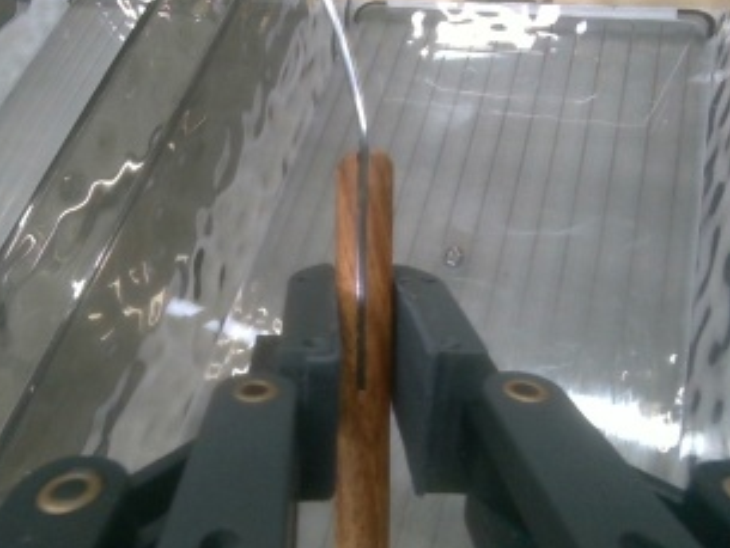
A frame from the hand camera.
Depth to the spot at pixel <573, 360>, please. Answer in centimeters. 17.3
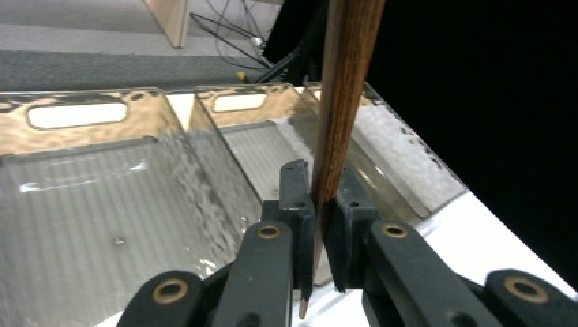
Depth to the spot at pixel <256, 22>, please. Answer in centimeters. 220.1
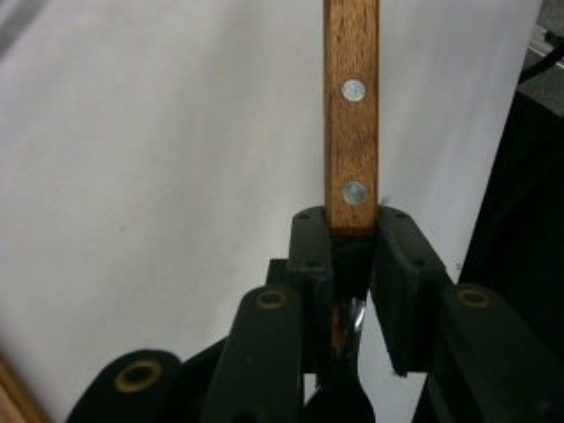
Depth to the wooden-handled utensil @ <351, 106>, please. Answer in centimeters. 8.4
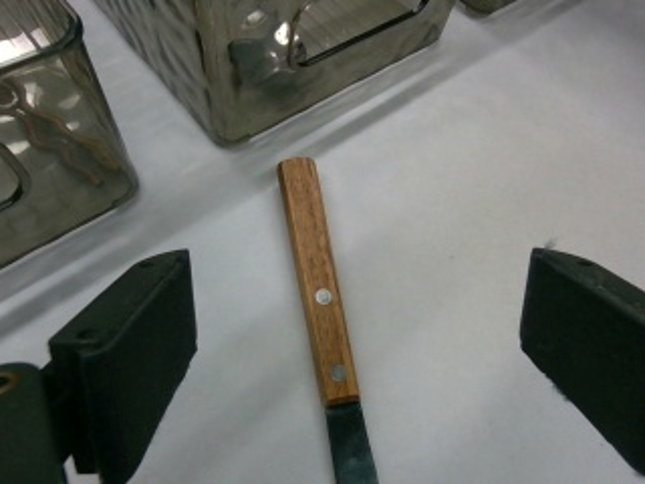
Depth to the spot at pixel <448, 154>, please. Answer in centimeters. 21.4
